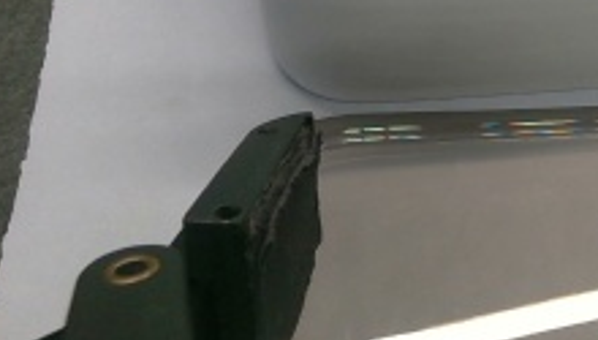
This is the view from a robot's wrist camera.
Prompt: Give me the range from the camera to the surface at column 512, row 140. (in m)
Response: 0.19 m.

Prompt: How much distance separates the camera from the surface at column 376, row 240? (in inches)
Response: 7 in.

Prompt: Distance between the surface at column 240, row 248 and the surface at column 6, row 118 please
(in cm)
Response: 100 cm.

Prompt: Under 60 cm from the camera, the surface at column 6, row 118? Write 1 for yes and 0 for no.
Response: 0

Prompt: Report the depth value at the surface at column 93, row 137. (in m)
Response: 0.19 m.

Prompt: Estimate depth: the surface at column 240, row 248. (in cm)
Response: 7 cm.

